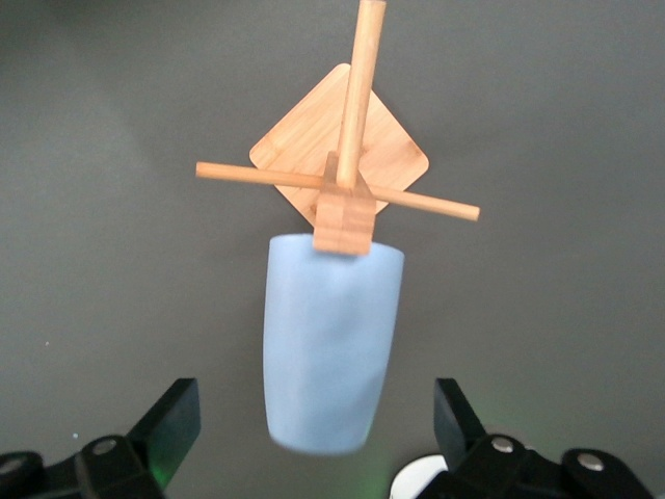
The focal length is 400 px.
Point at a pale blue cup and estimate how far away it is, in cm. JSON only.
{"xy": [330, 301], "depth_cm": 19.0}
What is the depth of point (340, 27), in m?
0.455
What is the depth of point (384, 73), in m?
0.469
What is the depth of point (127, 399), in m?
0.589
